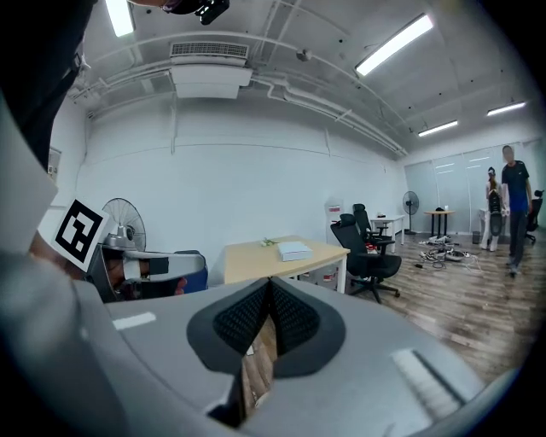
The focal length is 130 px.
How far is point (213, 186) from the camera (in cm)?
156.5
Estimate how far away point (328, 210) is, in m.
2.073
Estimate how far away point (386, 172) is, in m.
3.090
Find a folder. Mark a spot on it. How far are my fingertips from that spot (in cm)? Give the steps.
Where the fingertips would meet: at (264, 276), depth ~ 10.7 cm
Folder: at (293, 250), depth ~ 98.9 cm
Ahead = object depth - fingertip depth = 98.9 - 10.7 = 88.2 cm
Right of the fingertips ~ 17.9 cm
Down from the fingertips ~ 22.4 cm
Total distance = sqrt(ahead**2 + right**2 + down**2) = sqrt(88.2**2 + 17.9**2 + 22.4**2) = 92.7 cm
